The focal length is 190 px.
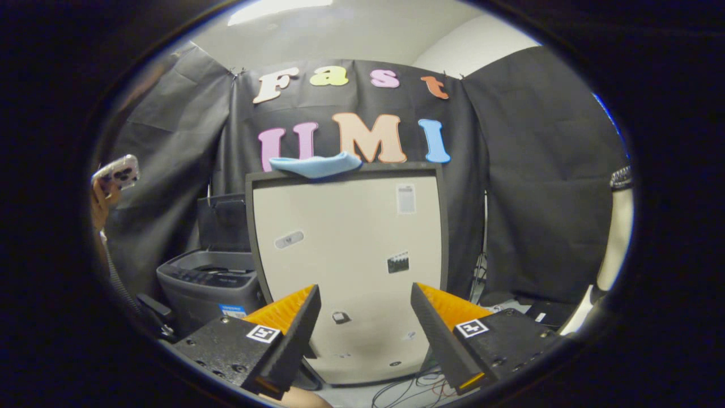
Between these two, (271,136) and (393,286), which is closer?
(393,286)

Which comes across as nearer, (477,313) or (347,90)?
(477,313)

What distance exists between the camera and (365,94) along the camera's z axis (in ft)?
2.639

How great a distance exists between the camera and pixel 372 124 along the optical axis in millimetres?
804

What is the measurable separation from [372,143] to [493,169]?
2.389 feet

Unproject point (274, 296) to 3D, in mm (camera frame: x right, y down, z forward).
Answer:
(-152, 161, 252)

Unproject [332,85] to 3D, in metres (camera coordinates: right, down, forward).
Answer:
(-0.184, -0.786, 0.779)

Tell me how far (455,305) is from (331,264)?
0.205 meters

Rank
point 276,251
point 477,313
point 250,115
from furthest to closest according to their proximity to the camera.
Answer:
point 250,115, point 276,251, point 477,313

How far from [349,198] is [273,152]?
0.719 meters

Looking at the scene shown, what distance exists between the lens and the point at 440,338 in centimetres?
7.2

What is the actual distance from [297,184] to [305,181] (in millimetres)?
13

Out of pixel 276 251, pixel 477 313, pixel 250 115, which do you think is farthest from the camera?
pixel 250 115

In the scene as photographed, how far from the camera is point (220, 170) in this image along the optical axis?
0.728 metres

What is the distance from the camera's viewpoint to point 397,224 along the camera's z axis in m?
0.287

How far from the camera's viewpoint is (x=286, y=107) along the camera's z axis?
0.751 metres

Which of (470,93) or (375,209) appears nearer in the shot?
(375,209)

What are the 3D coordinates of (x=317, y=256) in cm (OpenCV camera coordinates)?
(-7.3, 7.9, 26.6)

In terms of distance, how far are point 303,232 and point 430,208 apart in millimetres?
206

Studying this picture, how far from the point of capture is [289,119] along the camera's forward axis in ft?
2.494

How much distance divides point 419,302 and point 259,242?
0.244 m

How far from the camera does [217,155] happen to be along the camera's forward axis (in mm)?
711

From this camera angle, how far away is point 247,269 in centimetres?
44.0
